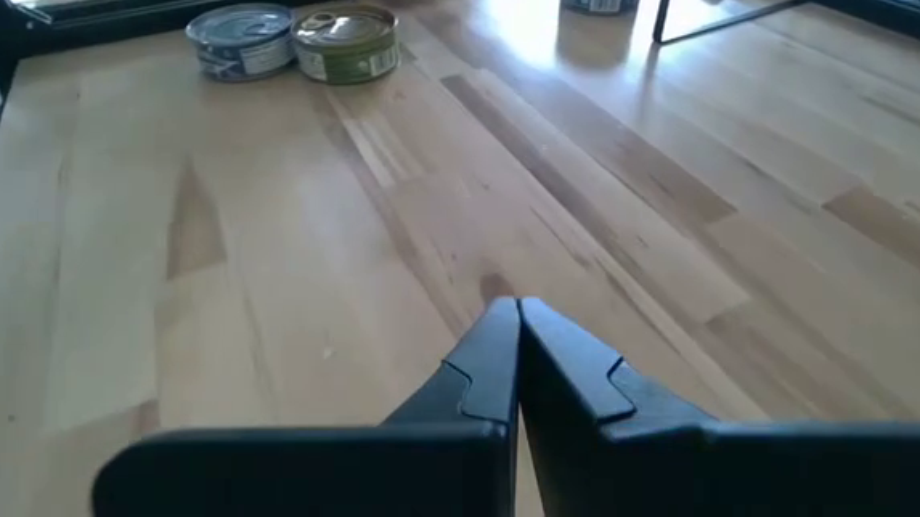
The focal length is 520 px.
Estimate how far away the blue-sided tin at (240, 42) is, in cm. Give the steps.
True size ≈ 7.1 cm
Endpoints: (197, 49), (289, 36)
Size in pixels = √((289 − 197)² + (49 − 36)²) = 93 px
Distance = focal length × true size ÷ size in pixels = 520 × 7.1 ÷ 93 = 39.7 cm
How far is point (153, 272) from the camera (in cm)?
27.0
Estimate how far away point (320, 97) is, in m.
0.403
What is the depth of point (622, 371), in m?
0.072
